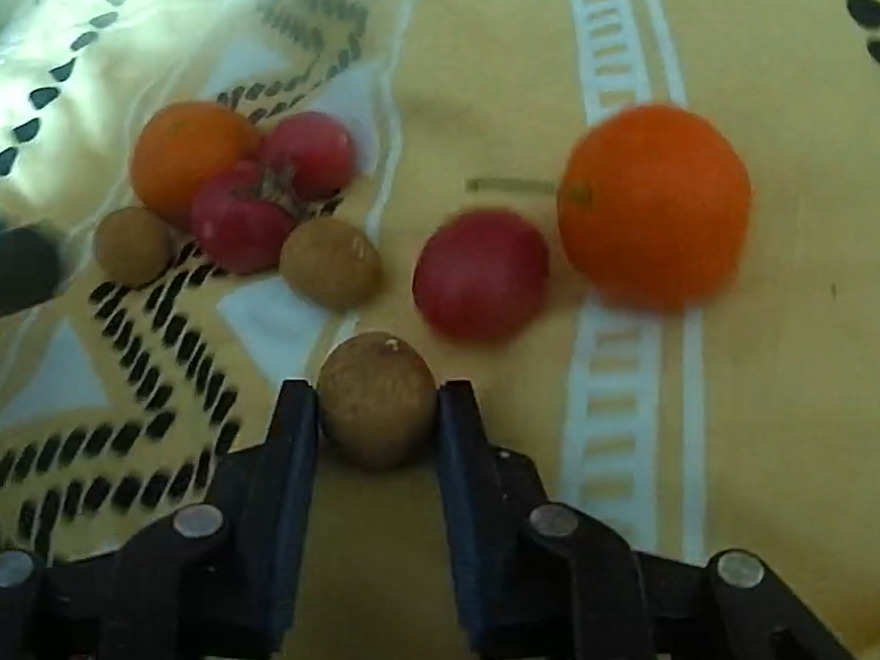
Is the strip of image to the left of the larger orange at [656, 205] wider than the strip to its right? Yes
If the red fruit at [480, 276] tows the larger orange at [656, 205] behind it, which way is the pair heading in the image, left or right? Left
